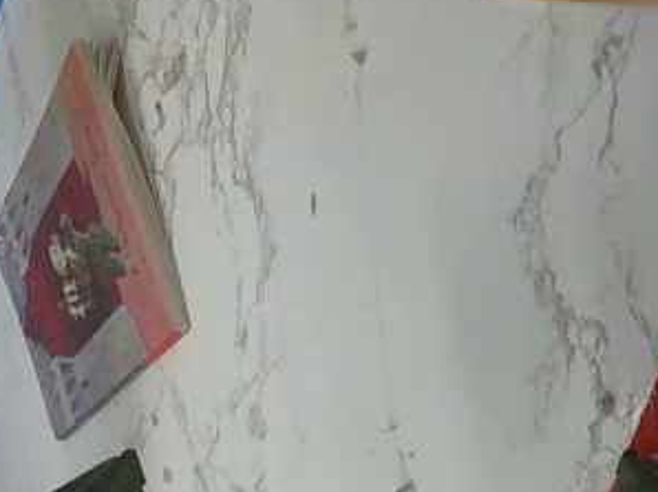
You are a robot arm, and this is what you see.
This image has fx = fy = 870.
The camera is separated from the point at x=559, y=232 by 18 centimetres.
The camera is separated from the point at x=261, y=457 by 30 centimetres.
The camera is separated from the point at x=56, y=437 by 49 centimetres.
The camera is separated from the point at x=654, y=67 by 16 centimetres.
